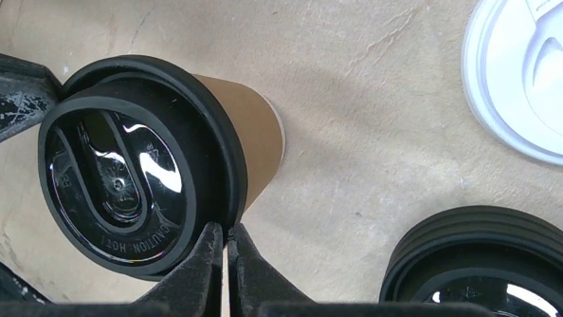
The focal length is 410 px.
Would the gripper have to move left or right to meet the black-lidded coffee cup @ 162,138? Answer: Left.
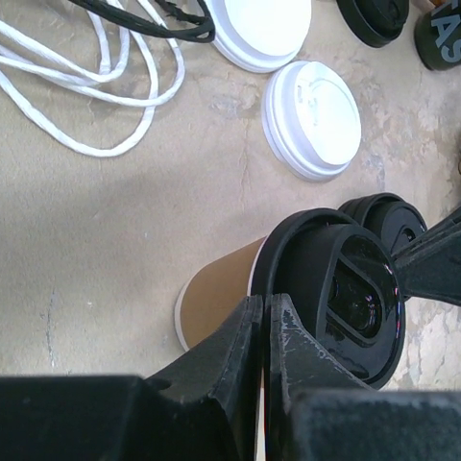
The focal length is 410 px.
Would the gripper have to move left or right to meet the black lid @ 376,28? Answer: Right.
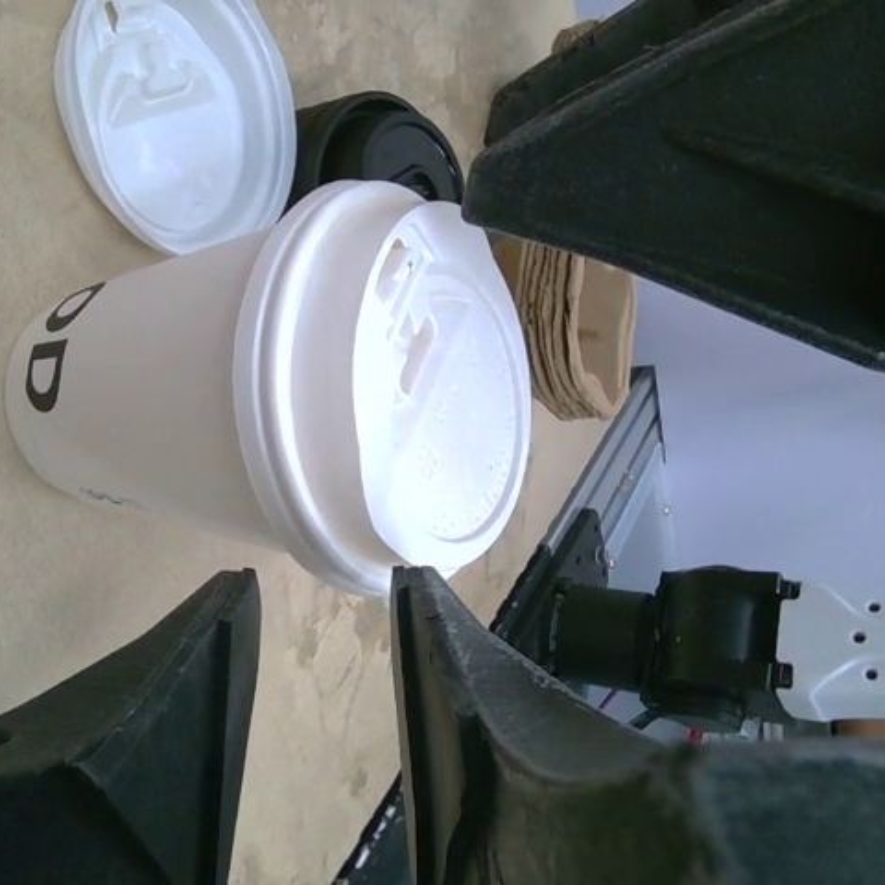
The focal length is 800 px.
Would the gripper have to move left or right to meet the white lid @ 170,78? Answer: Left.
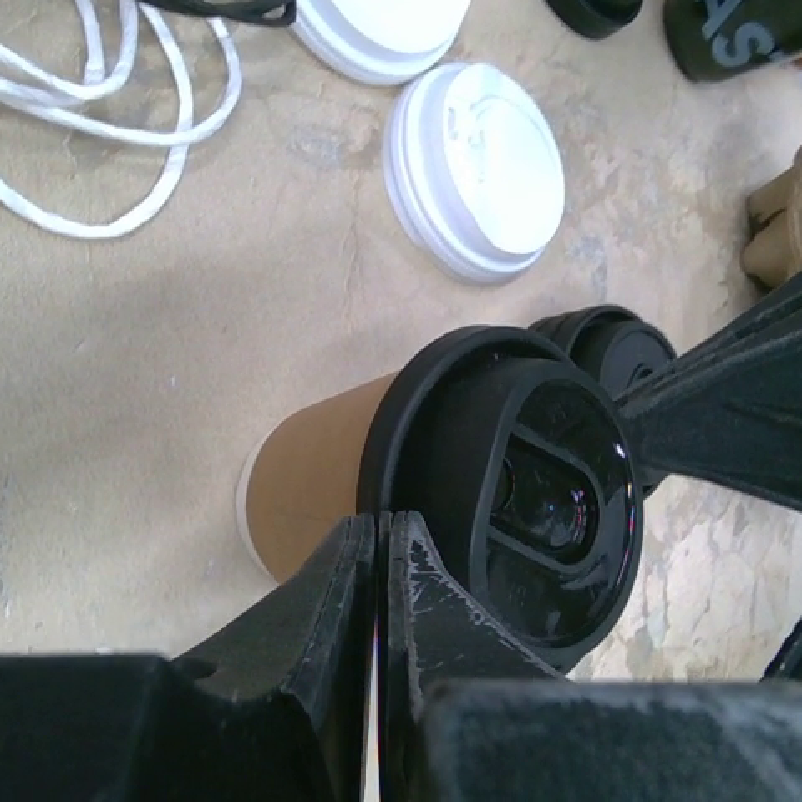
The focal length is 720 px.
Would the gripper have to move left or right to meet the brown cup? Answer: Left.
